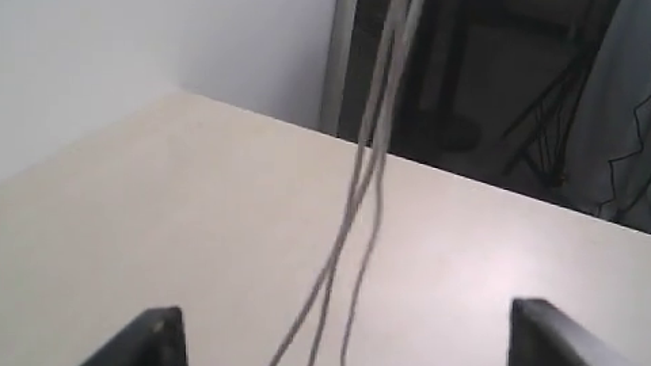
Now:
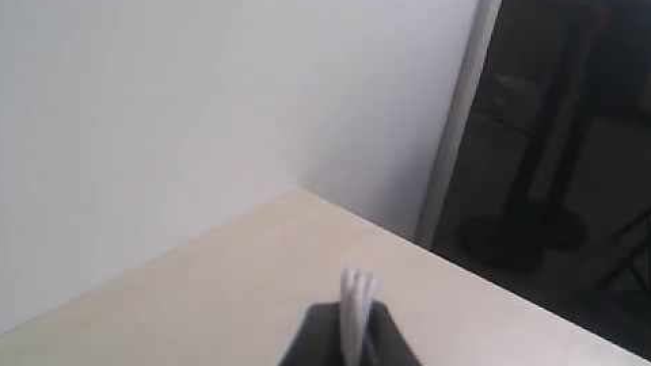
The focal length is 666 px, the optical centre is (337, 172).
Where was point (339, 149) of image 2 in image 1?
[221, 44]
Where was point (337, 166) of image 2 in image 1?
[221, 64]
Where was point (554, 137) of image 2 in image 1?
[438, 41]
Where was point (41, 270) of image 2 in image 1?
out of view
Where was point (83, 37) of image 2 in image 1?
out of view
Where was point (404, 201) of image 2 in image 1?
[301, 108]
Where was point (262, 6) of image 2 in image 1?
out of view
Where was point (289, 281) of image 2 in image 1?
[184, 185]
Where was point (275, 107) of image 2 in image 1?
out of view
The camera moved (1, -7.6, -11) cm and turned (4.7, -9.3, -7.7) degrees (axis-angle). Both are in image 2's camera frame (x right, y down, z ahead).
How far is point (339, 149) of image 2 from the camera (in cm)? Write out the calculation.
Same point in image 1: (221, 44)
Lens distortion: small
With the camera's turn undone = (221, 44) rotated by (-4.7, 9.3, 7.7) degrees = (345, 94)
Disparity in y = 94 - 149 = -55 px
Pixels from centre = 94 - 172 = -78 px
Depth = (focal length * move down - pixels from centre * move ahead) / disparity = (666 * (-7.6) - (-78) * (-11)) / (-55) = (-5061.6 - 858) / (-55) = -5919.6 / (-55) = 107.6 cm
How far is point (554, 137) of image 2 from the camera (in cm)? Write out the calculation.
Same point in image 1: (438, 41)
Lens distortion: small
With the camera's turn undone = (438, 41) rotated by (-4.7, 9.3, 7.7) degrees = (564, 115)
Disparity in y = 115 - 137 = -22 px
Pixels from centre = 115 - 172 = -57 px
Depth = (focal length * move down - pixels from centre * move ahead) / disparity = (666 * (-7.6) - (-57) * (-11)) / (-22) = (-5061.6 - 627) / (-22) = -5688.6 / (-22) = 258.6 cm
